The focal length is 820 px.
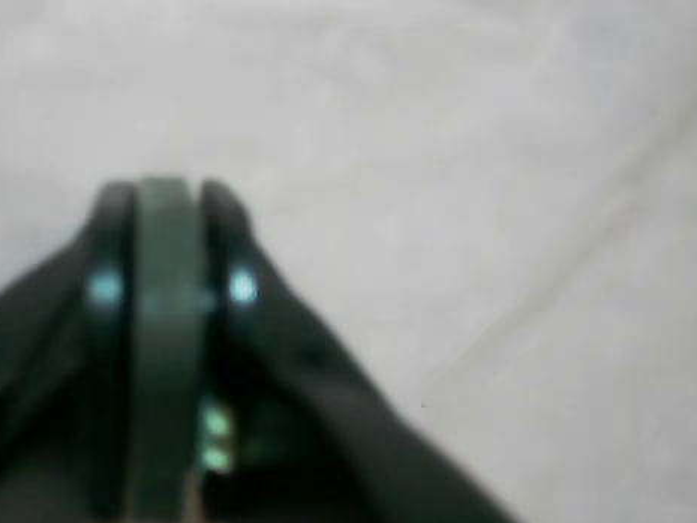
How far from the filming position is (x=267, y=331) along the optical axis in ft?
0.30

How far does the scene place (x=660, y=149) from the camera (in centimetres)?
17.6

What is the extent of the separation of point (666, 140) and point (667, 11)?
0.03m

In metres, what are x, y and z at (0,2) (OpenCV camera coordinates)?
(-0.053, -0.040, 0.118)

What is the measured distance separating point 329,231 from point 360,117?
0.066ft

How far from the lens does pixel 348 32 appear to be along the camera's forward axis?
0.14m

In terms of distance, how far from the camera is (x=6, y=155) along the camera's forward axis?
4.64 inches

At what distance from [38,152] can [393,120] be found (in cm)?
6.1

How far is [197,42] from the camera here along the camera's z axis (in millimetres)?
131

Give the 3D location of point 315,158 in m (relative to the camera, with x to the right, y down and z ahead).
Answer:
(-0.006, -0.017, 0.141)

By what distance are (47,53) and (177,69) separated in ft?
0.07

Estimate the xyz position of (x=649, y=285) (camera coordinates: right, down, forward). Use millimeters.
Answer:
(56, 5, 176)

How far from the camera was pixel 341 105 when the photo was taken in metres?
0.14

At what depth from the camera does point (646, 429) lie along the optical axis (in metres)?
0.18

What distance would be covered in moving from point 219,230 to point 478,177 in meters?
0.07

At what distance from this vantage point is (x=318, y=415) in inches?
3.11

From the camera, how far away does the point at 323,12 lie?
5.54 inches
